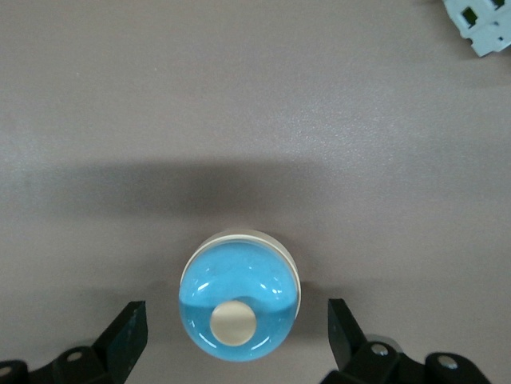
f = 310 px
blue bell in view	yes
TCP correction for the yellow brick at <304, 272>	not in this picture
